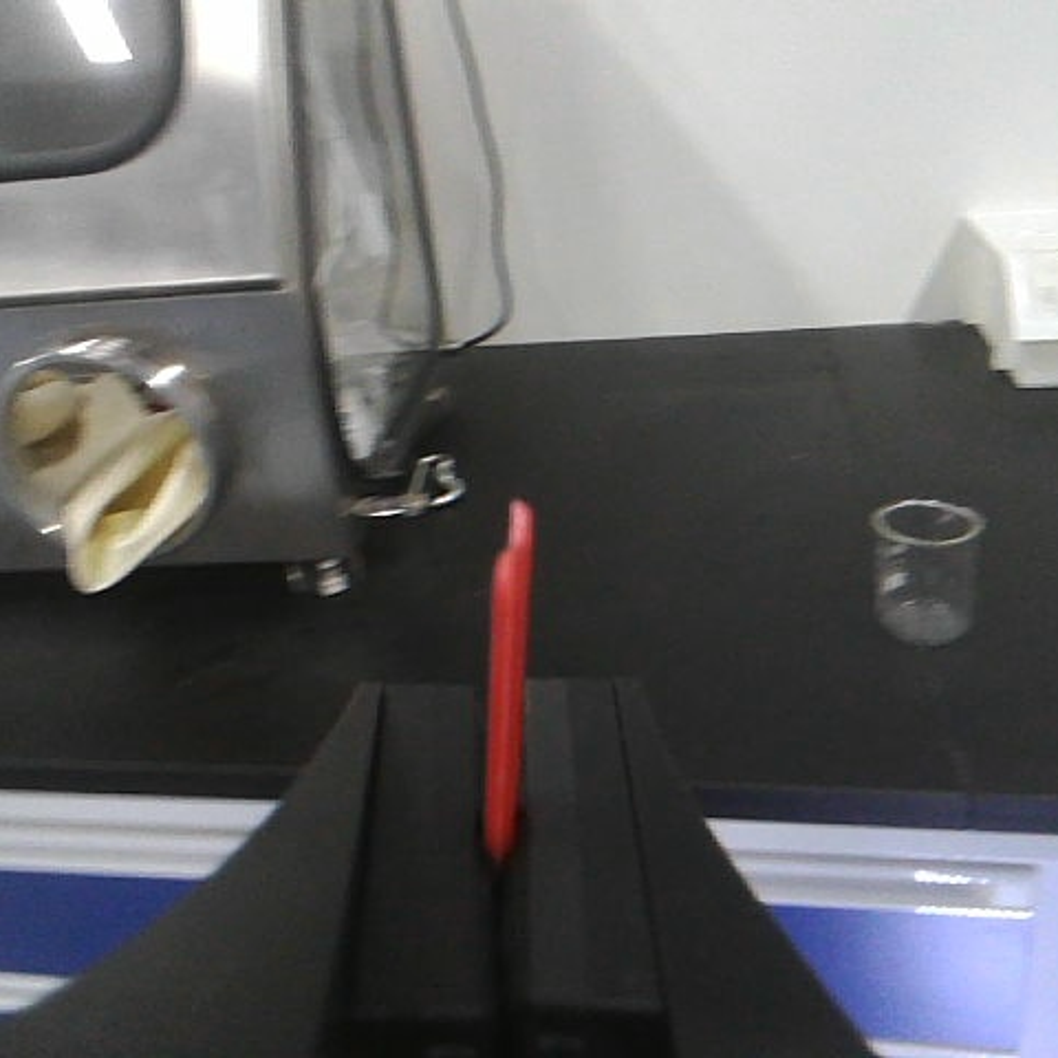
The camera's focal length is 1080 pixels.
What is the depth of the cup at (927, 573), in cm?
65.0
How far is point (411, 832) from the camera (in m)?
0.094
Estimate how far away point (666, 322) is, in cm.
122.0
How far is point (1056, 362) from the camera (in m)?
0.963
